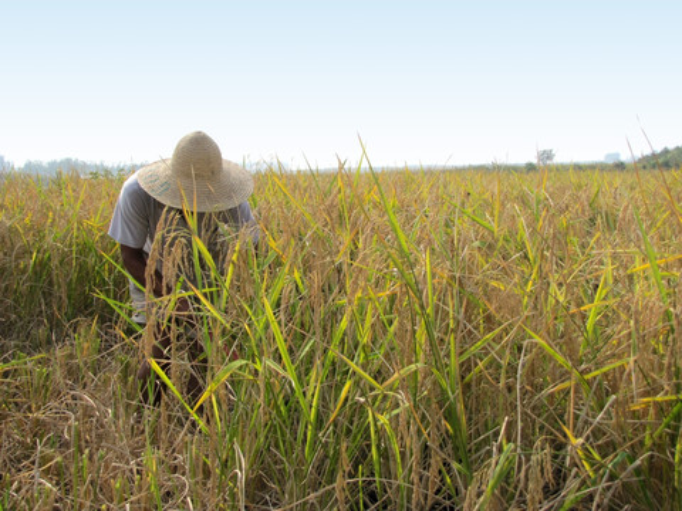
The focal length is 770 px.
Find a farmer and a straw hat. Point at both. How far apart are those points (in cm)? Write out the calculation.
Farmer: pixel (155, 223), depth ≈ 284.3 cm
Straw hat: pixel (196, 176), depth ≈ 273.6 cm
Difference across the image ≈ 23.8 cm
Depth difference = 284.3 − 273.6 = 10.7 cm
Total distance = √(difference across the image² + depth difference²) = √(23.8² + 10.7²) = 26.1 cm
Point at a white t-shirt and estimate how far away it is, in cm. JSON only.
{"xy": [147, 220], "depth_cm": 285.1}
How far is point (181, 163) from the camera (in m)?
2.677
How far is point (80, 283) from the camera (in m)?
3.383
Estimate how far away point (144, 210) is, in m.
2.832
